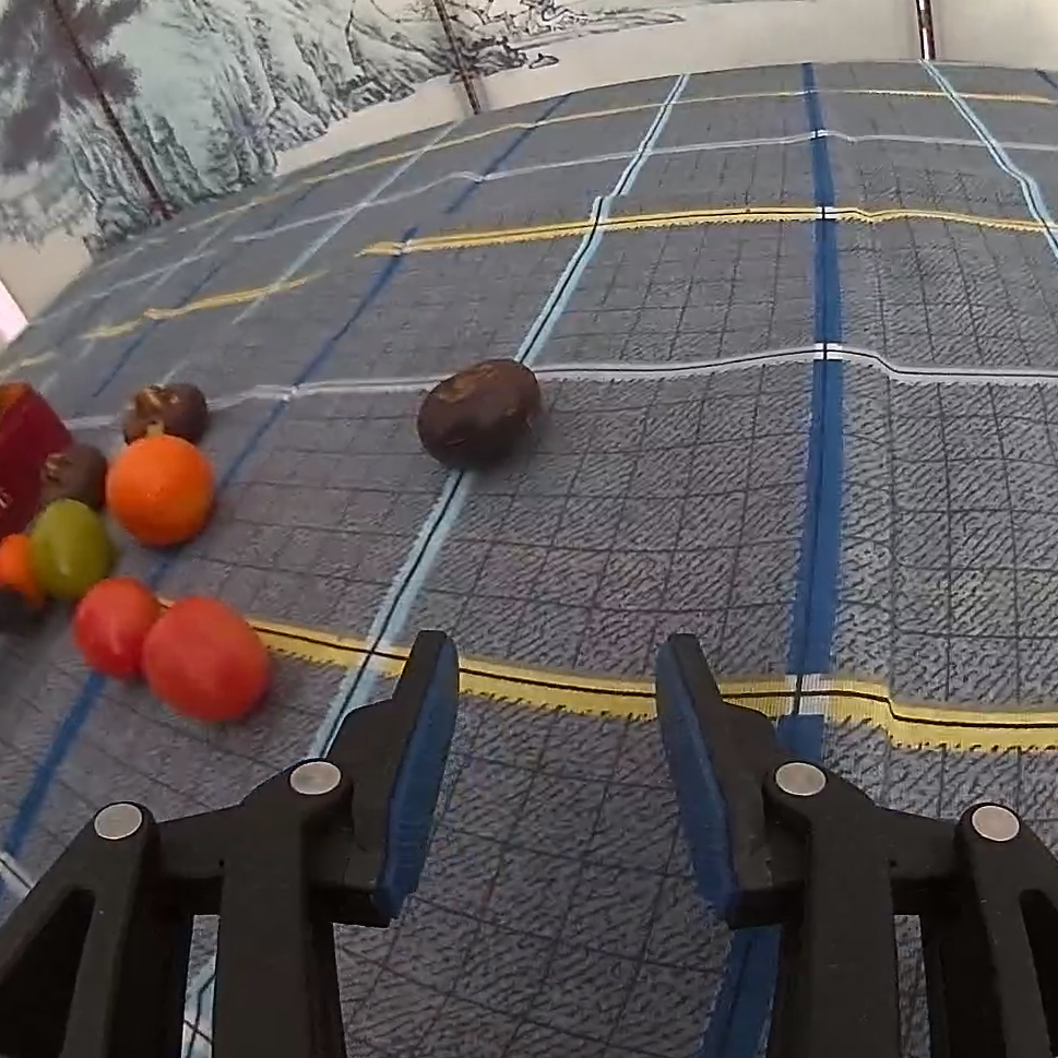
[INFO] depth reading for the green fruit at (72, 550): 7.8in
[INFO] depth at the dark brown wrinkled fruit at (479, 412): 7.4in
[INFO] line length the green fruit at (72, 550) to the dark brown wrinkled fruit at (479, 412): 6.3in
